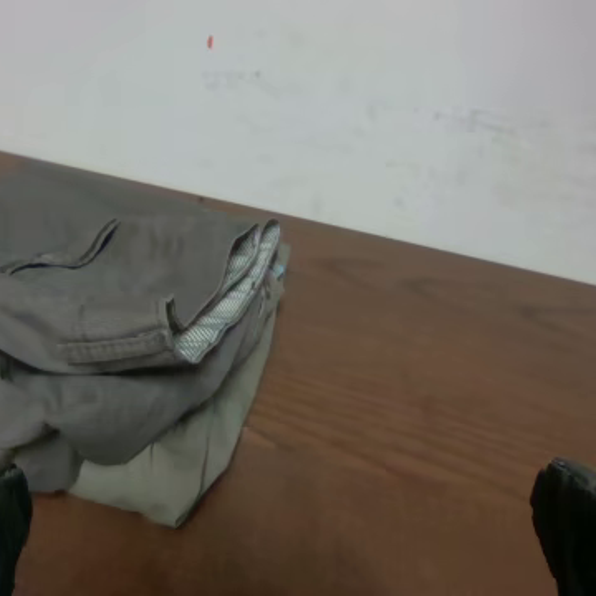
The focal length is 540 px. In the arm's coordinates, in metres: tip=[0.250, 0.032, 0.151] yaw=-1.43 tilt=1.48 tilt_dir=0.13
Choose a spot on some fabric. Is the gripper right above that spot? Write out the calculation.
Fabric: pixel (35, 287)
Spot straight below the gripper: below the picture
Offset right in the picture ≈ -0.110 m
Offset up in the picture ≈ 0.163 m
Picture right, in the arm's axes = (cos(yaw), sin(yaw)) = (cos(-1.43), sin(-1.43)) = (0.140, -0.990)
Picture up, in the arm's axes = (-sin(yaw), cos(yaw)) = (0.990, 0.140)
Move = offset right * picture right + offset up * picture up = -0.110 * (0.140, -0.990) + 0.163 * (0.990, 0.140) = (0.146, 0.132) m
Target = tip + move = (0.250, 0.032) + (0.146, 0.132) = (0.396, 0.164) m
Length of the move = sqrt(0.146^2 + 0.132^2) = 0.197 m
Lined up (within 0.02 m)? 0.197 >= 0.02, so no
